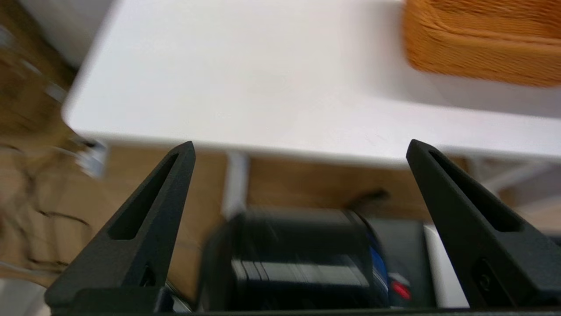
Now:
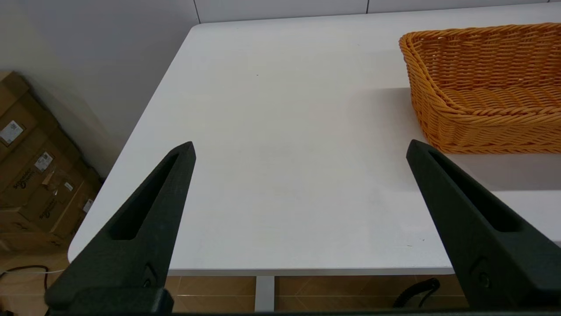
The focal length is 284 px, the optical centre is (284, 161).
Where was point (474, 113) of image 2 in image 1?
[452, 31]
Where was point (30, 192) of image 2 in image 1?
out of view
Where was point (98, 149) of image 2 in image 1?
[61, 28]
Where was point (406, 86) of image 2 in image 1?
[398, 0]
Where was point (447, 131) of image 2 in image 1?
[424, 47]
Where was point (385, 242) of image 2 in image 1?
[351, 136]
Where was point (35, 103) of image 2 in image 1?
out of view
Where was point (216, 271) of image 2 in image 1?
[206, 145]
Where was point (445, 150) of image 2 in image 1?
[418, 66]
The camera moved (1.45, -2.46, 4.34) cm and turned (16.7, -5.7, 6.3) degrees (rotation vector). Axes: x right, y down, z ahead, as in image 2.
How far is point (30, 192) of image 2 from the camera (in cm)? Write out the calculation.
Same point in image 1: out of view, so can't triangulate
Depth ≈ 87.2 cm
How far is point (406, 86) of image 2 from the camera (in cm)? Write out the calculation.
Same point in image 1: (398, 0)
Lens distortion: small
Corrected for the turn = (398, 0) rotated by (-16.7, 5.7, -6.3) degrees = (404, 80)
Disparity in y = 80 − 86 = -6 px, too small to triangulate
Depth ≈ 46.8 cm
